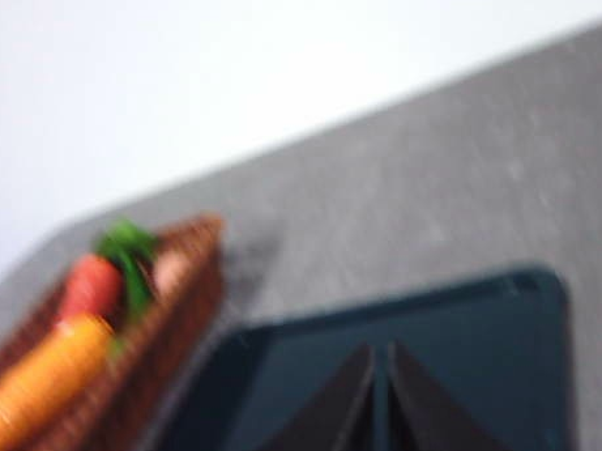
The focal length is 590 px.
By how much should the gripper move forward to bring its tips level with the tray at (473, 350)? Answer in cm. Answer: Close to 17.6 cm.
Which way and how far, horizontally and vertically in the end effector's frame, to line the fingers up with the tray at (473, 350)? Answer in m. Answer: Move the gripper 0.053 m to the right and 0.117 m down.
